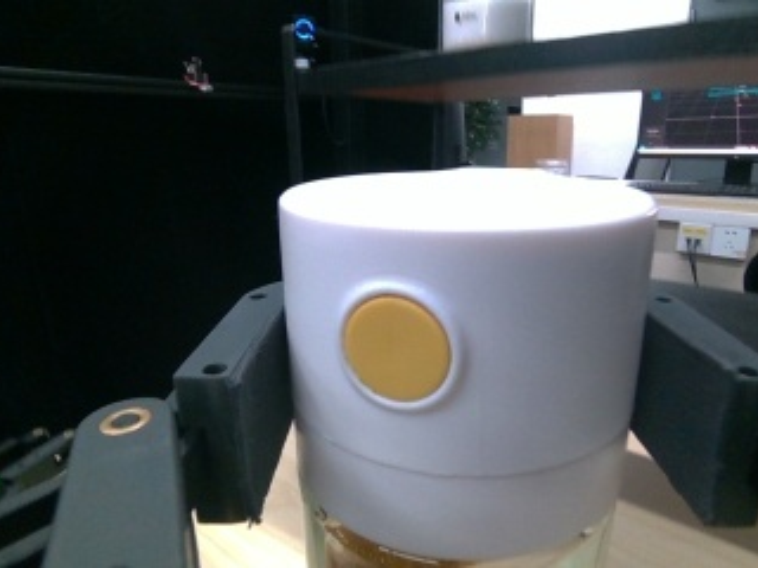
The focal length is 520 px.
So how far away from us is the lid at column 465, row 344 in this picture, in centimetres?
I'd estimate 6.6 cm.

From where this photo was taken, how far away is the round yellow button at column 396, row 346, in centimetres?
The depth is 6.7 cm.

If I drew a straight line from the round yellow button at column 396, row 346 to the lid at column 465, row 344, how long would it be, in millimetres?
Approximately 9 mm.

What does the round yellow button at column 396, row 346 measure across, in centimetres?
1.4 cm wide.

